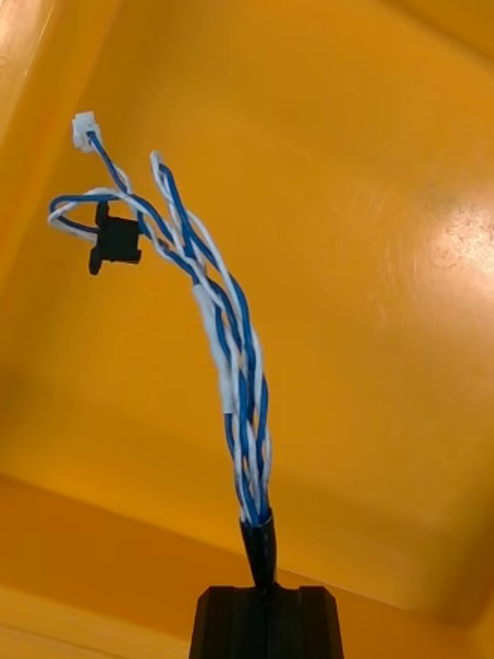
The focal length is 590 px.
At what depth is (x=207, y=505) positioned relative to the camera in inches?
11.61

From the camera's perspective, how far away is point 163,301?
26.8 cm

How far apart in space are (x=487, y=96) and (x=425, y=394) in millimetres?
143

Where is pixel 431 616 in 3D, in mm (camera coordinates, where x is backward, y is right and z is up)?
(-327, 103, -160)

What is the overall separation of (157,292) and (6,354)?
72 millimetres

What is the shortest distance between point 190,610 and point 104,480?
0.07 meters

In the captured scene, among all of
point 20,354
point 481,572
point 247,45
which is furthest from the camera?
point 481,572

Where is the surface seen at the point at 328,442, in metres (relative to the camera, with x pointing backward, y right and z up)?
(-0.294, 0.041, -0.056)

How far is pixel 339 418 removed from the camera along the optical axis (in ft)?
0.96

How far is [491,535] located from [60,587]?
22.3 cm

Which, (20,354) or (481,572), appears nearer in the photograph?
(20,354)

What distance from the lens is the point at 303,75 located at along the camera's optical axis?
0.824 ft

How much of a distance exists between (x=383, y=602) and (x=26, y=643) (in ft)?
0.61

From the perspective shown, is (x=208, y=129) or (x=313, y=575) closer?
(x=208, y=129)

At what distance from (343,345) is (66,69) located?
167mm

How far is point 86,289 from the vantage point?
0.865 ft

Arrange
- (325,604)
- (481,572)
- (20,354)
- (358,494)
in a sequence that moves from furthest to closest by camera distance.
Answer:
(481,572)
(358,494)
(20,354)
(325,604)

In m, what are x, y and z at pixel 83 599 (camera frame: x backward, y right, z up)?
(-0.236, -0.064, -0.106)

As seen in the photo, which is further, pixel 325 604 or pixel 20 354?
pixel 20 354

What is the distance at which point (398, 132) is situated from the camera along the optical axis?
261 mm

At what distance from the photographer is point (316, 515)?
303 millimetres

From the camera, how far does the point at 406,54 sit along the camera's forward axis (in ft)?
0.83

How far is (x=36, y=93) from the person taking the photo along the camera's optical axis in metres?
0.20
